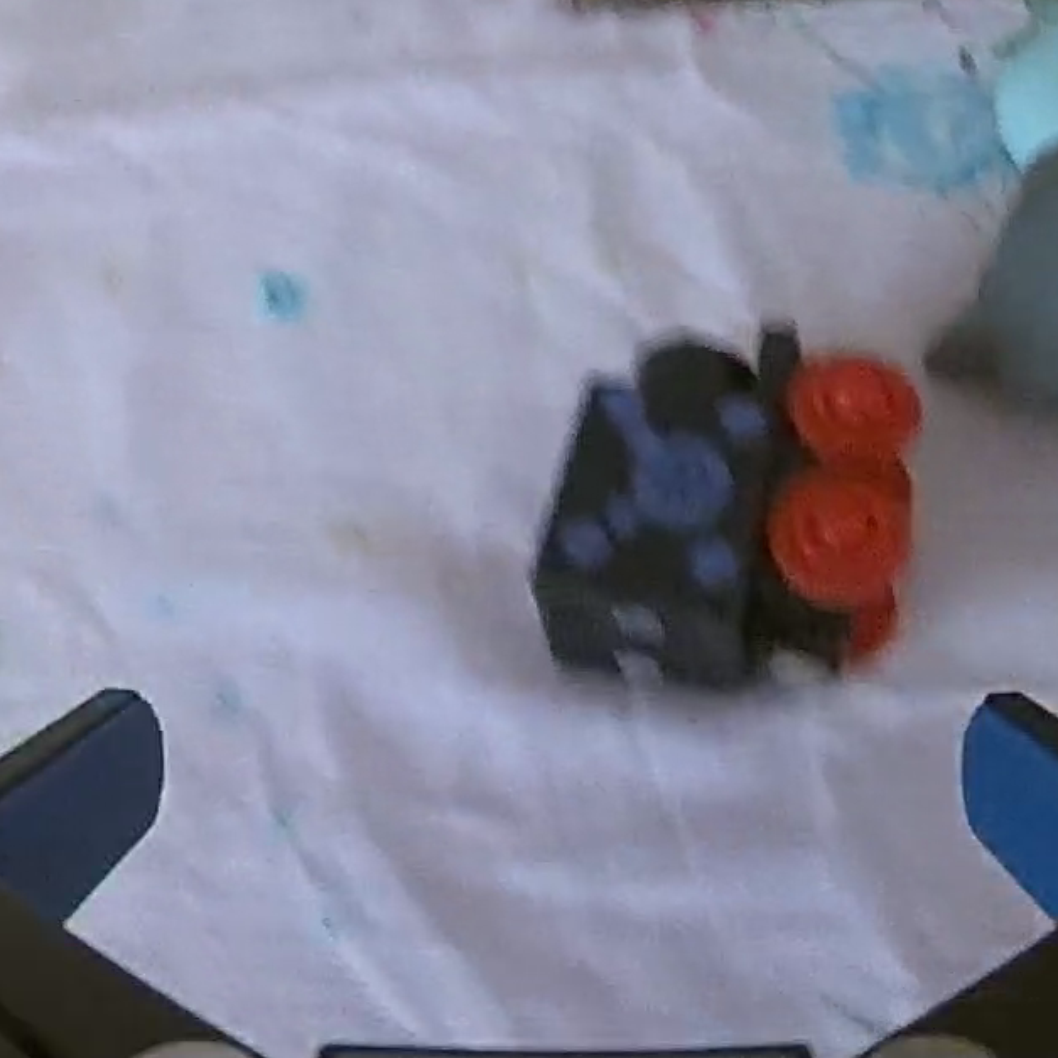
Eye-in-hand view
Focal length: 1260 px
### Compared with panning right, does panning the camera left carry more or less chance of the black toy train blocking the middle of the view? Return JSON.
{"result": "less"}

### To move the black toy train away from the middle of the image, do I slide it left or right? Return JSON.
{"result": "right"}

